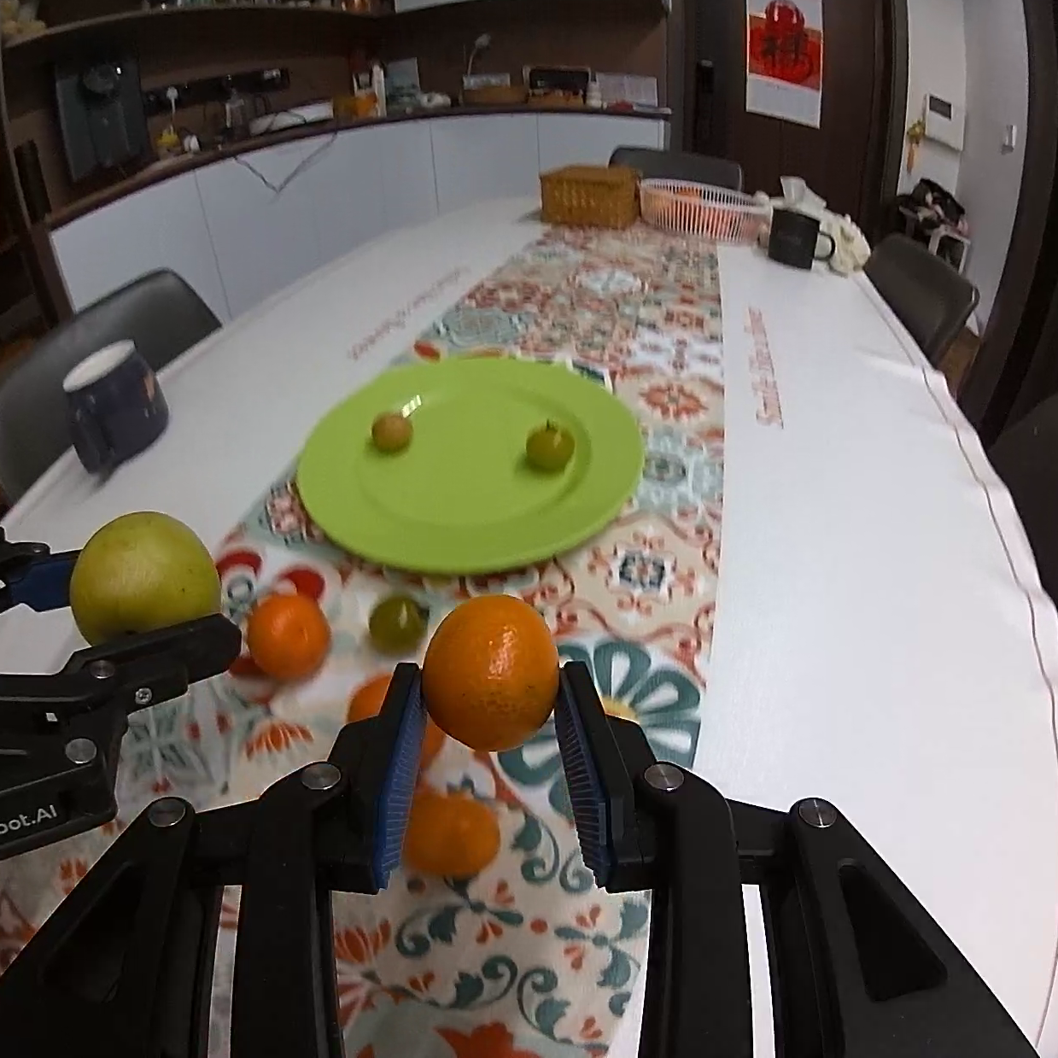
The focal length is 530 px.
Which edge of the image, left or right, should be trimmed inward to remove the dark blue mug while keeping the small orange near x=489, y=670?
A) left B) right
A
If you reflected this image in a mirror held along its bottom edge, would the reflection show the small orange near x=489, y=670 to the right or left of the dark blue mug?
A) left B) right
B
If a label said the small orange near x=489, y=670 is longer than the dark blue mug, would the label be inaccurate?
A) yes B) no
A
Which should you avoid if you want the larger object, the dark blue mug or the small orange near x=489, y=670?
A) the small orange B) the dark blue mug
A
